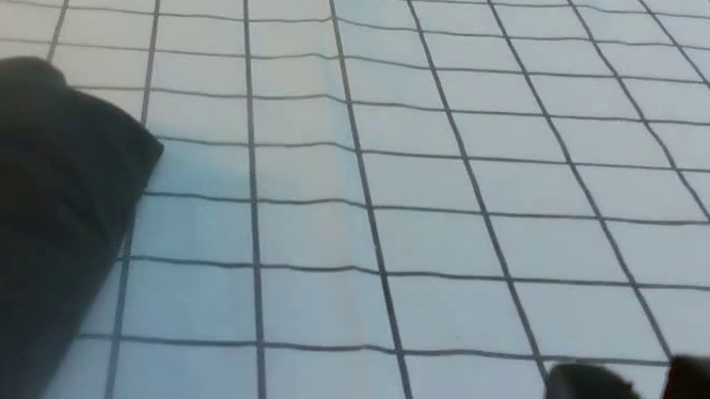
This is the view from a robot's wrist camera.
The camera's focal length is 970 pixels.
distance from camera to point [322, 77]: 48.4 centimetres.
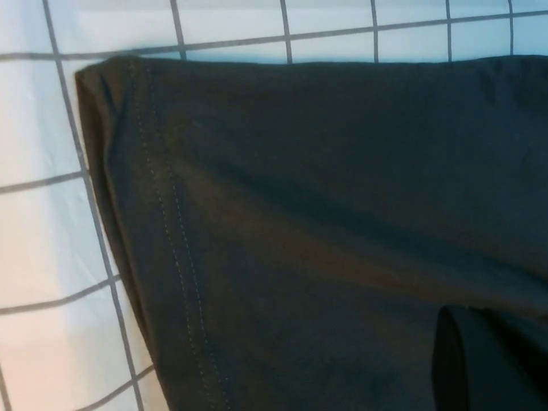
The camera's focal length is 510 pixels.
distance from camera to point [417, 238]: 24.8 centimetres.
